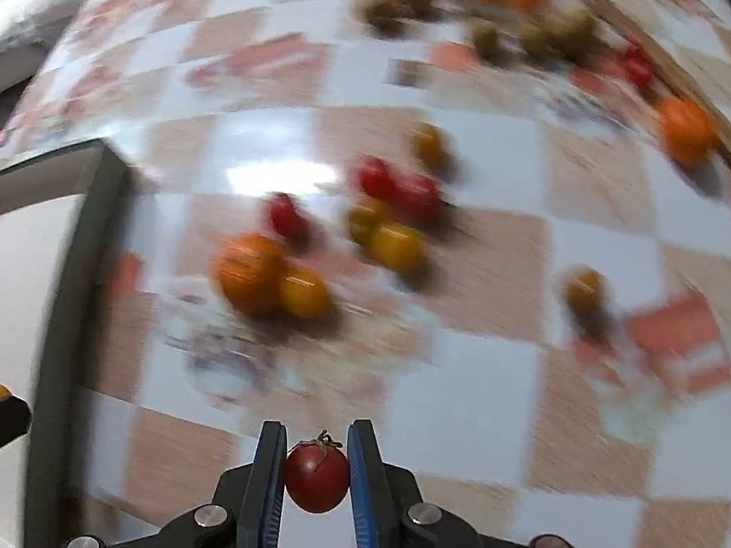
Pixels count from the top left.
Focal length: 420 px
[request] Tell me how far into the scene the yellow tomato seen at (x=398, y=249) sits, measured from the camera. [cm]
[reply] The camera is 17.8 cm from the yellow tomato seen at (x=398, y=249).
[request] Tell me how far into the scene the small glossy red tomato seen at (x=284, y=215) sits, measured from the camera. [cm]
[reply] The camera is 19.8 cm from the small glossy red tomato seen at (x=284, y=215).
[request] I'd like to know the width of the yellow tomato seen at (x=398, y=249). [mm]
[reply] Probably around 26 mm.
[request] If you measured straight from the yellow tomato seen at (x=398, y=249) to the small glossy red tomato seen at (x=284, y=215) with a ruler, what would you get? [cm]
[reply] Estimated: 5.9 cm.
